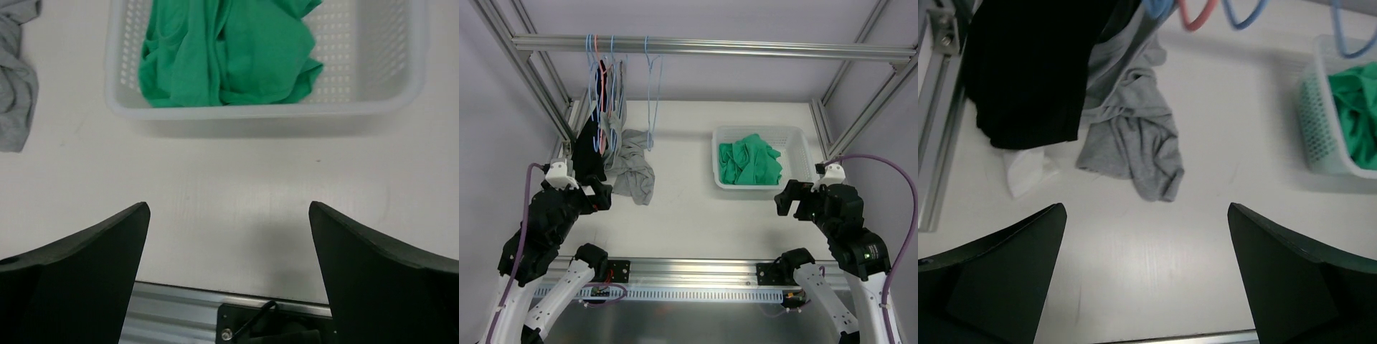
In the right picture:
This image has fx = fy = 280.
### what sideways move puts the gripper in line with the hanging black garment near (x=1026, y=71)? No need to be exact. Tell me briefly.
About 12 centimeters to the left.

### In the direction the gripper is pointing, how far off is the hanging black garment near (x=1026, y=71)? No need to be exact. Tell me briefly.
Roughly 18 centimeters.

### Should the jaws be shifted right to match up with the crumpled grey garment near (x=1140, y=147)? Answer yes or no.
No

